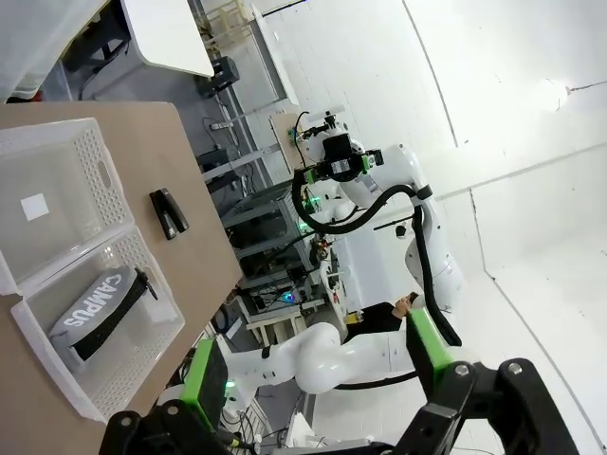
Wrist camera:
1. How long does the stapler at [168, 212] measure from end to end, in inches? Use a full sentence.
The longest visible dimension of the stapler at [168, 212] is 4 in.
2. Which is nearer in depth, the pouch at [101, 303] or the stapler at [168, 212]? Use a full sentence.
Comparing the pouch at [101, 303] with the stapler at [168, 212], the nearer to the camera is the pouch.
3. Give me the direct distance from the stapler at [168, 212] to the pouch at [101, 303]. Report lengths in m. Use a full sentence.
The real-world distance between the stapler at [168, 212] and the pouch at [101, 303] is approximately 0.30 m.
